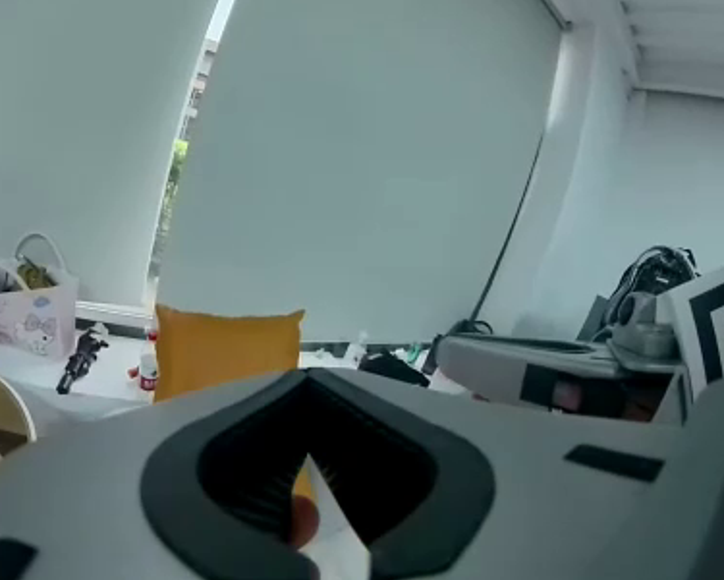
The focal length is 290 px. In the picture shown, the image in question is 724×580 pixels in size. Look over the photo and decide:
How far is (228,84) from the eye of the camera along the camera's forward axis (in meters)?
0.620

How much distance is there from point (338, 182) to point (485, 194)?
0.890 m

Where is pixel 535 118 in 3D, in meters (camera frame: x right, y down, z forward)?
(1.075, -0.943, 1.469)

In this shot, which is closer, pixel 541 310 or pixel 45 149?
pixel 45 149

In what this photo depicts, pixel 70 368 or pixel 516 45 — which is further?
pixel 516 45

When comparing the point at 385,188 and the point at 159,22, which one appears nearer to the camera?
the point at 159,22

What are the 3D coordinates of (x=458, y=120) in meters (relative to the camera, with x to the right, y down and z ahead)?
(0.451, -0.713, 1.141)

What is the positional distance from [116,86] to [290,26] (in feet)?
1.787

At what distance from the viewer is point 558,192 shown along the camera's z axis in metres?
1.549

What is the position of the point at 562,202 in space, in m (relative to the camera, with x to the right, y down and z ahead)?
(1.183, -0.454, 1.540)

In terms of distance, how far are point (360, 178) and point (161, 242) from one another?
724mm

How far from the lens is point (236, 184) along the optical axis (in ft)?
2.532

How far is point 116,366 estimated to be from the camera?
735 mm

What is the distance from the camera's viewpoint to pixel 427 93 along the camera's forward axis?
3.264 feet

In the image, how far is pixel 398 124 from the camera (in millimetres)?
987

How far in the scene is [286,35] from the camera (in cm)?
63.3

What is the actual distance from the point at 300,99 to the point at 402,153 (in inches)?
18.15

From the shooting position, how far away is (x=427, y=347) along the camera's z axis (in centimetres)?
168.3

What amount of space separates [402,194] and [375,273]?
35.0cm

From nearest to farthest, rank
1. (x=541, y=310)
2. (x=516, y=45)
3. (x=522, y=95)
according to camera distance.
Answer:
(x=516, y=45), (x=522, y=95), (x=541, y=310)

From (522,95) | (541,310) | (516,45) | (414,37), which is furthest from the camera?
(541,310)

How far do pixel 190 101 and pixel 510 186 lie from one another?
1645 millimetres

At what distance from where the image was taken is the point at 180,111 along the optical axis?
2.040ft
